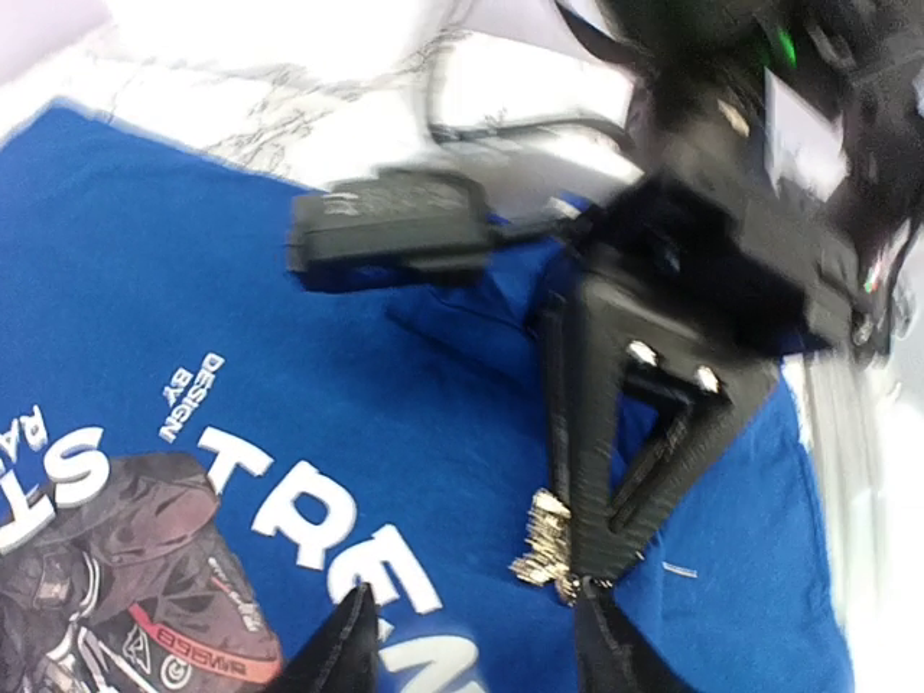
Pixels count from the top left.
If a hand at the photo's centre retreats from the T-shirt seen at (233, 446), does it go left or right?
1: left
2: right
2

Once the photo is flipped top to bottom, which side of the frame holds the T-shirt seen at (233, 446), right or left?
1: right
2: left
2

